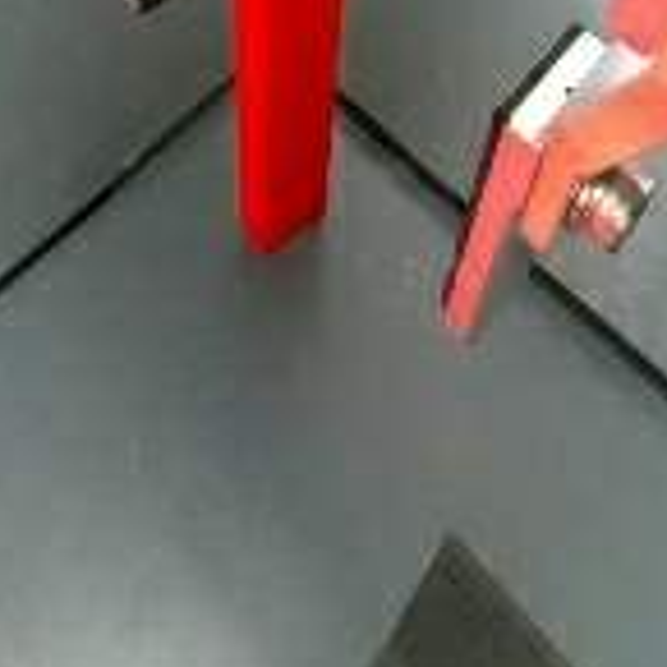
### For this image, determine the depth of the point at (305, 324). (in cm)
roughly 33.5 centimetres

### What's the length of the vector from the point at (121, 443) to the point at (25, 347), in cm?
roughly 6.0 centimetres

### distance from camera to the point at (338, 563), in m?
roughly 0.291 metres

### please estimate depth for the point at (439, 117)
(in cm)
roughly 36.3 centimetres

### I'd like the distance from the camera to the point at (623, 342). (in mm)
roughly 344 millimetres

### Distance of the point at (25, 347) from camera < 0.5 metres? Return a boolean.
true

